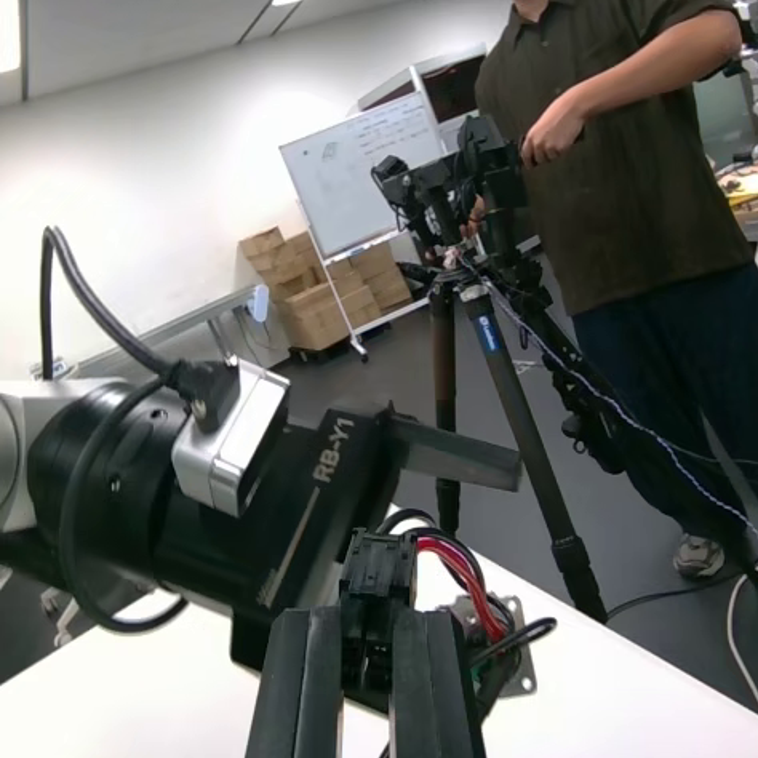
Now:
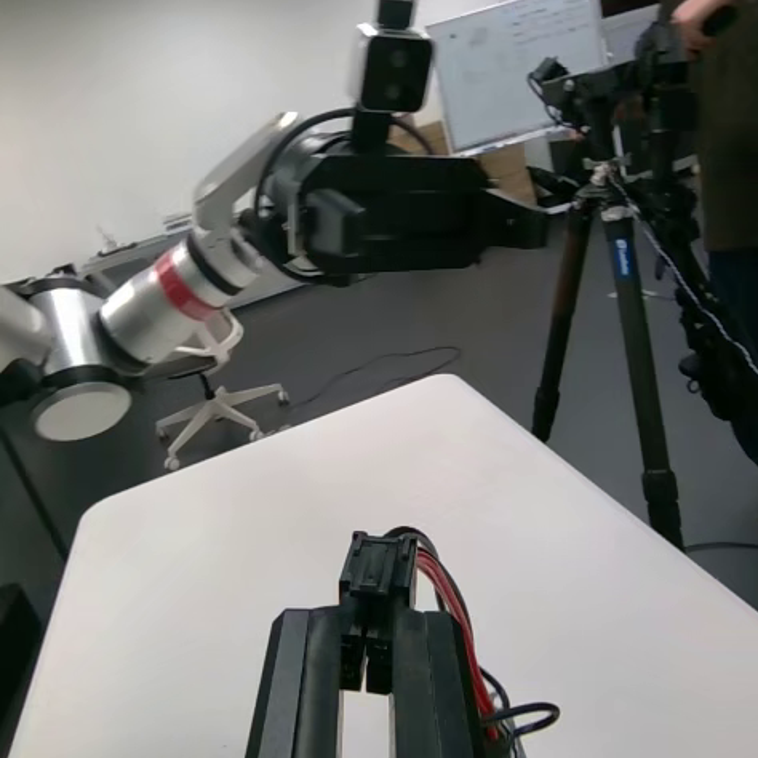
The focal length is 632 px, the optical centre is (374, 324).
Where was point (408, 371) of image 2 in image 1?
hidden
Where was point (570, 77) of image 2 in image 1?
[407, 173]
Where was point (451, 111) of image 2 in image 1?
[315, 220]
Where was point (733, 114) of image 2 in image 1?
[560, 190]
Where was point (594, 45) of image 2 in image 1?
[435, 146]
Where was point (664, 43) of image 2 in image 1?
[482, 133]
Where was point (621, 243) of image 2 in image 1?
[483, 320]
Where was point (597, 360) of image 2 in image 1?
[494, 437]
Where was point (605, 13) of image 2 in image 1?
[439, 119]
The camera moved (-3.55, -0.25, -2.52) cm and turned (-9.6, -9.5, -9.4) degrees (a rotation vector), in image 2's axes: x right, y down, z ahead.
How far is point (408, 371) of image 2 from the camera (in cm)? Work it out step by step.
Same point in image 1: hidden, so can't triangulate
Estimated depth ≈ 313.7 cm
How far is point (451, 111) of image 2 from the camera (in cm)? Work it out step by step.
Same point in image 1: (315, 220)
Lens distortion: small
With the camera's turn undone = (315, 220) rotated by (9.6, 9.5, 9.4) degrees = (447, 107)
Disparity in x = 447 − 451 = -4 px, too small to triangulate
Estimated depth ≈ 430.1 cm
